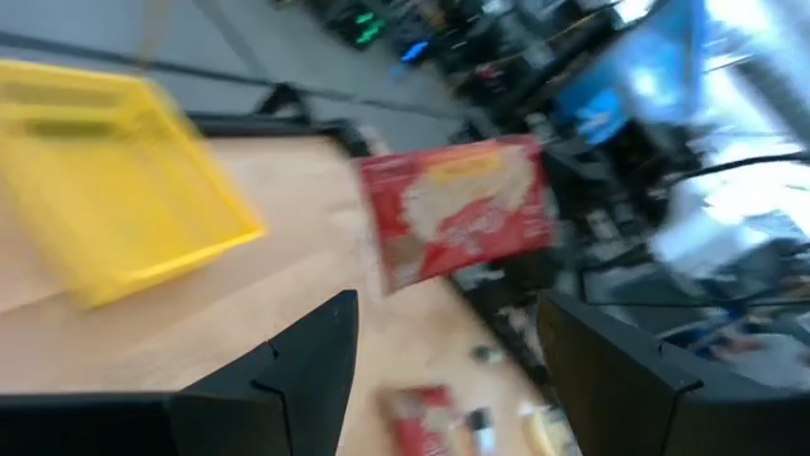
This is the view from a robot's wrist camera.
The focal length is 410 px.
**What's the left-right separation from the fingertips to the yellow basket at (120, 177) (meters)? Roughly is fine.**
0.23 m to the left

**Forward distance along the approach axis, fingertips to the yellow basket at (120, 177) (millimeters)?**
Roughly 202 mm

